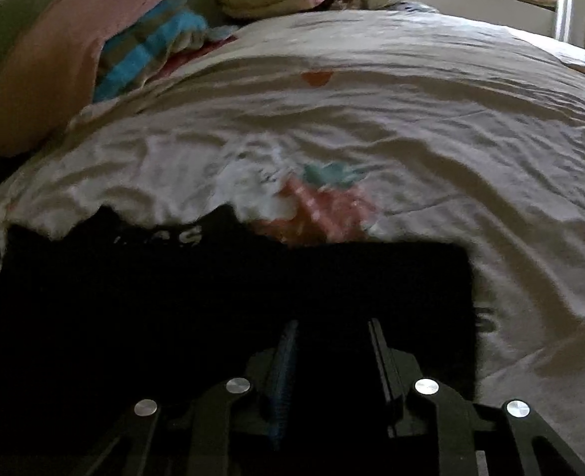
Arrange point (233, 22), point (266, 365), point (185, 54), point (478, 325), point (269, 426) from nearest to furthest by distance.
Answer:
point (269, 426)
point (266, 365)
point (478, 325)
point (185, 54)
point (233, 22)

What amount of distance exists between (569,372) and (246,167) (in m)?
0.288

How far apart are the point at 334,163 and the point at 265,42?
28.98 inches

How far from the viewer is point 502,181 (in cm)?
18.9

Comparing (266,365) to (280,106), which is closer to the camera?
(266,365)

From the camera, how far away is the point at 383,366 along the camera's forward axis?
84mm

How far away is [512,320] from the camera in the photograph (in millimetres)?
129

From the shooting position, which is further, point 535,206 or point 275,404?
point 535,206

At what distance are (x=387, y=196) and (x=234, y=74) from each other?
365 millimetres

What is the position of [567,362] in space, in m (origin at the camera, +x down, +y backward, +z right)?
(0.064, -0.101, 0.141)

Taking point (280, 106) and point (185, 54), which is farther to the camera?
point (185, 54)

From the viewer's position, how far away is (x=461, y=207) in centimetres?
18.7

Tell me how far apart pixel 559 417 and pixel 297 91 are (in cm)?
40.9

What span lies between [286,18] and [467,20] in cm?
79.8

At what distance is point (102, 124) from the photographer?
461mm

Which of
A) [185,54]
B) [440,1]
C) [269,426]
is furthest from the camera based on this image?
[440,1]

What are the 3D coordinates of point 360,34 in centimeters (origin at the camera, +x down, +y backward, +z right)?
(-55.9, -69.0, 16.4)

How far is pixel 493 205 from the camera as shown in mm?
178

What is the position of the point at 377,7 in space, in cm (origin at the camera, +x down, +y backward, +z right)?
(-160.9, -162.8, 52.1)

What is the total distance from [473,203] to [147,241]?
237 mm

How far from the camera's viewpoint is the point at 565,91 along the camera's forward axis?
0.311m

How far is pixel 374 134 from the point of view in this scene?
0.265 meters

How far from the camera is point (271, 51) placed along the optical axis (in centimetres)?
64.0
